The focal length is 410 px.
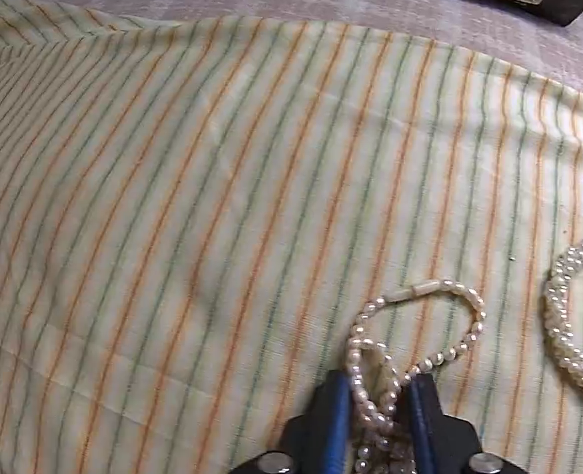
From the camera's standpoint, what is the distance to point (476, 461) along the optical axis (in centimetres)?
6.8

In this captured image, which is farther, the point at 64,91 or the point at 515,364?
the point at 64,91

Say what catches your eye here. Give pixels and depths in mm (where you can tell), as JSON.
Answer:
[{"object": "thin pinkish pearl necklace", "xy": [413, 340]}, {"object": "striped cloth", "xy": [106, 233], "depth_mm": 131}]

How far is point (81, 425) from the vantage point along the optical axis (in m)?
0.107

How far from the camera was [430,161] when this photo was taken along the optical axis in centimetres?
14.2

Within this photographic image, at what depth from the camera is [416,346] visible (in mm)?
117

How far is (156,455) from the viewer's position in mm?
105

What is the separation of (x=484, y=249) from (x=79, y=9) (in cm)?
24.1

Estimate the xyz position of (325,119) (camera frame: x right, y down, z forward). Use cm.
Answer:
(1.1, -4.4, 14.8)

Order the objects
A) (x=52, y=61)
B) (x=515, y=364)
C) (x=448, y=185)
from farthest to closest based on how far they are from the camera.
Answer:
1. (x=52, y=61)
2. (x=448, y=185)
3. (x=515, y=364)

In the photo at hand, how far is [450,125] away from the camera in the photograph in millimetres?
148

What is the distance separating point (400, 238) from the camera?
13.1 cm

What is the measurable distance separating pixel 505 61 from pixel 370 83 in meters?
0.077

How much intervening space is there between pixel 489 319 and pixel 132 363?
0.373 feet

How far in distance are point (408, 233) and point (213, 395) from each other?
80mm

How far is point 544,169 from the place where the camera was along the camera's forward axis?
14.2 cm

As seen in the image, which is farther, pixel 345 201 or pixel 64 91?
pixel 64 91

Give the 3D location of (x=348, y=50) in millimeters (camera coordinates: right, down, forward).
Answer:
(21, -81, 164)
